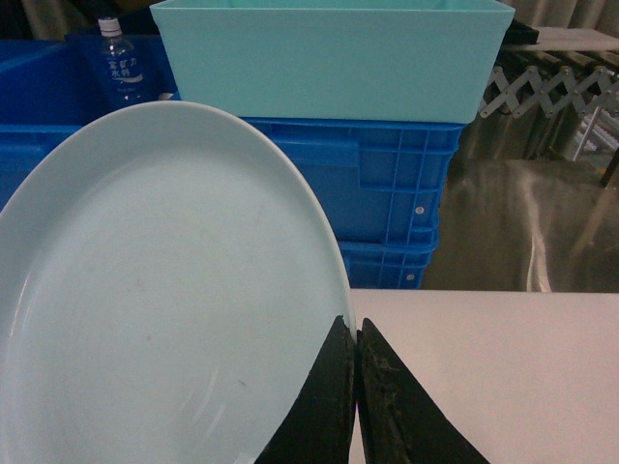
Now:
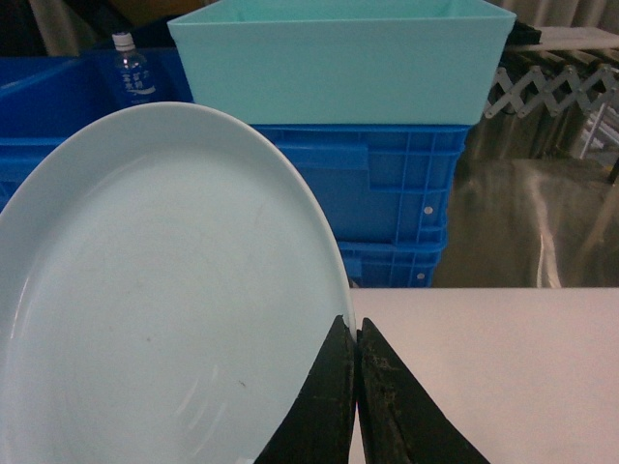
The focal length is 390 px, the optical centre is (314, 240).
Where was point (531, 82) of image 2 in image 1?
[527, 82]
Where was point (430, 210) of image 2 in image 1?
[422, 210]
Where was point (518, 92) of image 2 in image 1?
[514, 92]
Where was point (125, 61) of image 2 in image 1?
[111, 47]
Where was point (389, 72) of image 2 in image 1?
[382, 66]
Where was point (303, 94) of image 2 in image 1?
[292, 86]
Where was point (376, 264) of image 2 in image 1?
[365, 264]
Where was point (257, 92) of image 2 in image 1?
[244, 83]
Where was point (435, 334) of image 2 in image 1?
[423, 338]
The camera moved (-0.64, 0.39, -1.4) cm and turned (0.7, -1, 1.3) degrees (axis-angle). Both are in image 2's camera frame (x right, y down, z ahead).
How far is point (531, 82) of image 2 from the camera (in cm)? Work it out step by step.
Same point in image 1: (527, 82)
Lens distortion: small
Without the rotation = (527, 82) rotated by (-0.7, 1, -1.3) degrees = (531, 81)
Parallax in y = 81 - 82 = -1 px, too small to triangulate
Depth ≈ 114.9 cm
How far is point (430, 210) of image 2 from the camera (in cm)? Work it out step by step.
Same point in image 1: (422, 210)
Lens distortion: small
Without the rotation = (422, 210) rotated by (-0.7, 1, -1.3) degrees = (429, 212)
Parallax in y = 212 - 210 = 2 px, too small to triangulate
Depth ≈ 46.4 cm
